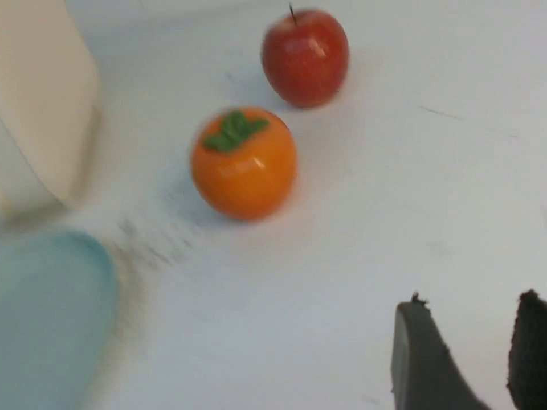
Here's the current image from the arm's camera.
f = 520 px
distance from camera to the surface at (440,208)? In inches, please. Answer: Approximately 13.7 inches.
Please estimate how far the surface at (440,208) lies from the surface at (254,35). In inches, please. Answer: Estimated: 17.1 inches.
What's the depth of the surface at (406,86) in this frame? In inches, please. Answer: Looks like 19.1 inches.
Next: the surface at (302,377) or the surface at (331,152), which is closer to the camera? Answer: Should be the surface at (302,377).
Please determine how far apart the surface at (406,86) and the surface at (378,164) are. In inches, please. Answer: Straight line: 4.7 inches.
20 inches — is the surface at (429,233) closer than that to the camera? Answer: Yep.
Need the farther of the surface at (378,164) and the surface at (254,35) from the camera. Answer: the surface at (254,35)
